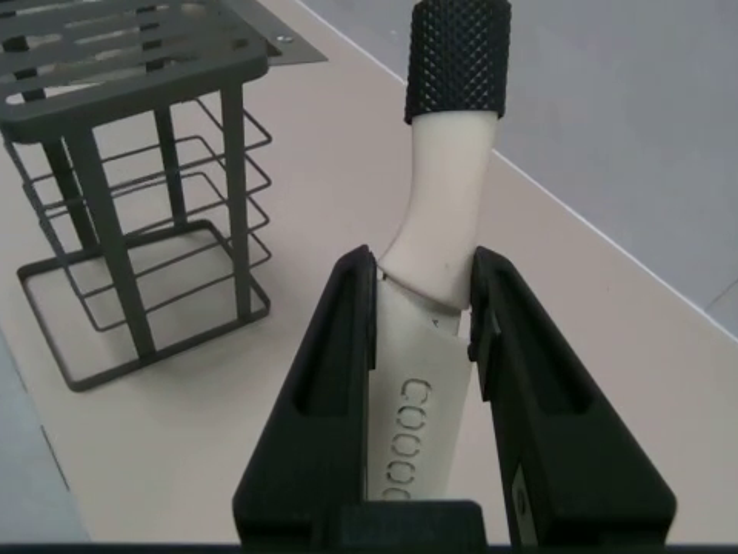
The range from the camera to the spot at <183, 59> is 0.237 m.
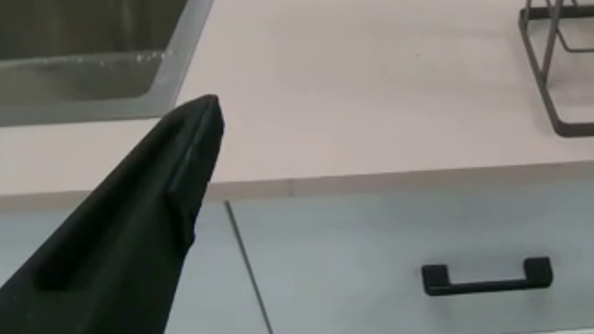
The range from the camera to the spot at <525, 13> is 0.457 m.
